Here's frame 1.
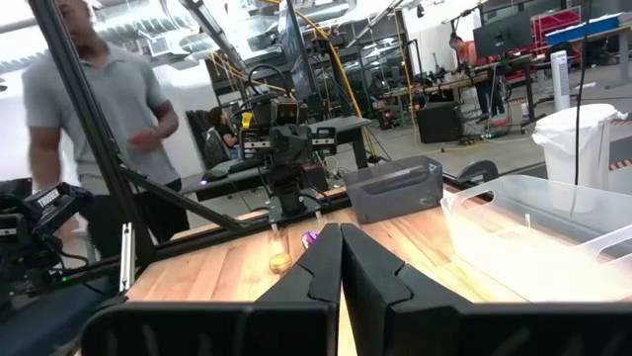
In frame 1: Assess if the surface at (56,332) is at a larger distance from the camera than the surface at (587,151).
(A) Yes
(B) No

(B) No

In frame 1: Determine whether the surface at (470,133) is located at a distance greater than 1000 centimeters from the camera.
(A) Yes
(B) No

(B) No

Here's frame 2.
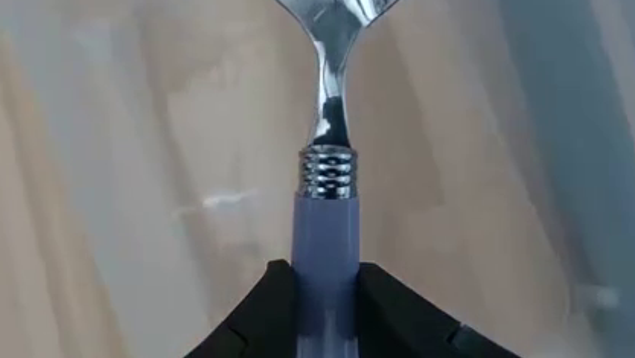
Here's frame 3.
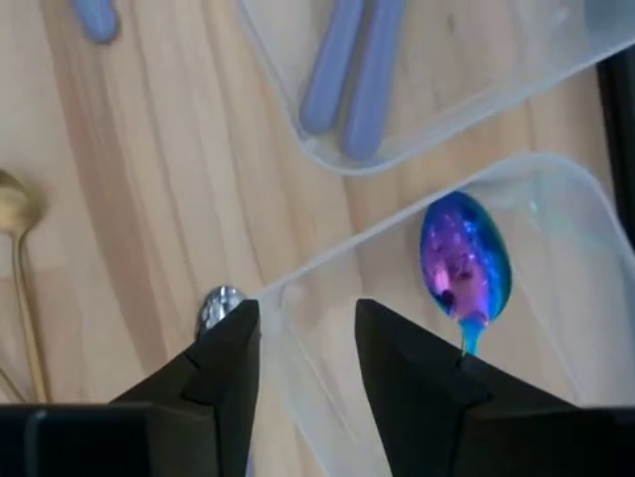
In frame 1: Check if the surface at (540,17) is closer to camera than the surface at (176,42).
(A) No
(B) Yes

(B) Yes

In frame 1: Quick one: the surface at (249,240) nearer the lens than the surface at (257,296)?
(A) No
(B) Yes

(A) No

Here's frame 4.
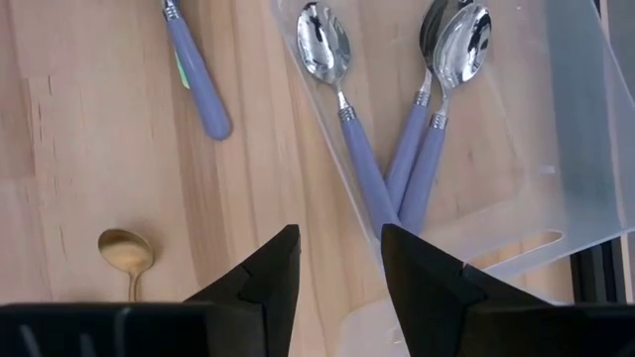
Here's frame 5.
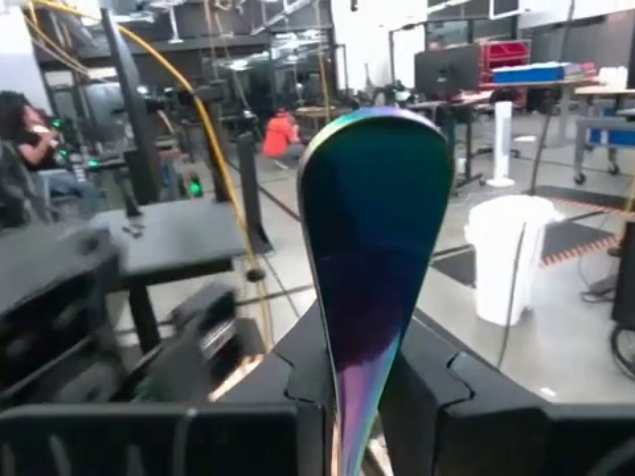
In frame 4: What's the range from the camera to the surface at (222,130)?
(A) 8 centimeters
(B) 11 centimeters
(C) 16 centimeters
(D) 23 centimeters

(D) 23 centimeters

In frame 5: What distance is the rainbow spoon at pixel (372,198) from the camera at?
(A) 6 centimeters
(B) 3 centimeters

(A) 6 centimeters

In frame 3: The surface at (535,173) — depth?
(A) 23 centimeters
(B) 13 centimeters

(A) 23 centimeters

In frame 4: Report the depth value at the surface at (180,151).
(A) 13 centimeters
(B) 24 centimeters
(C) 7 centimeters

(B) 24 centimeters

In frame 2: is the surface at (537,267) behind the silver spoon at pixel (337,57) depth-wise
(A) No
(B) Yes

(B) Yes

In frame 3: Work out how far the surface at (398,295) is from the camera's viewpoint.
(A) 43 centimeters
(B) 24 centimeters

(B) 24 centimeters

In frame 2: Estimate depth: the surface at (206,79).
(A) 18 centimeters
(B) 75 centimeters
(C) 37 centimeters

(A) 18 centimeters

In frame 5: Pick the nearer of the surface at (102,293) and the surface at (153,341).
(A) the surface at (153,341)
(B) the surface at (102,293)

(B) the surface at (102,293)

